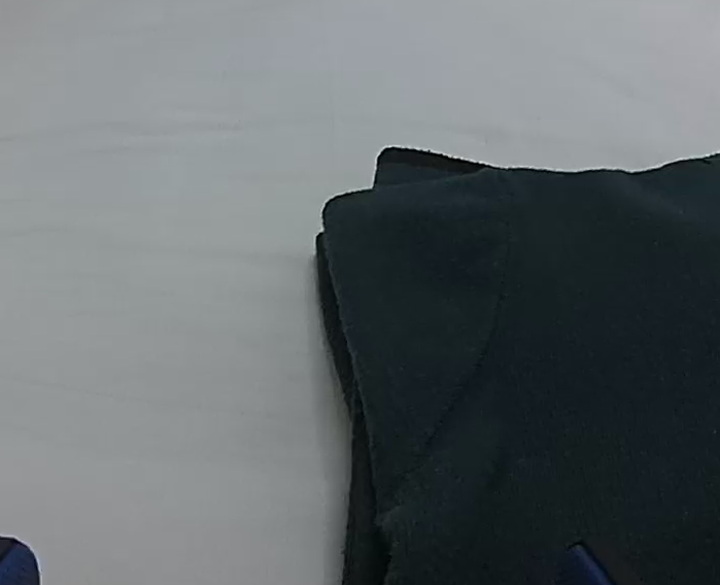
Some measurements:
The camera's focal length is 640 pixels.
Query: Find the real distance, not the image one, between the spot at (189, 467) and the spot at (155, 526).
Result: 25 millimetres
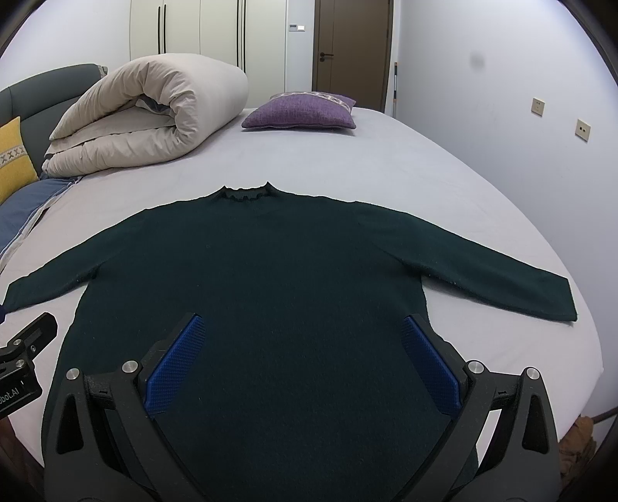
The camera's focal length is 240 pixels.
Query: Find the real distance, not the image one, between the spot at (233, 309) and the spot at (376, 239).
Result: 219 millimetres
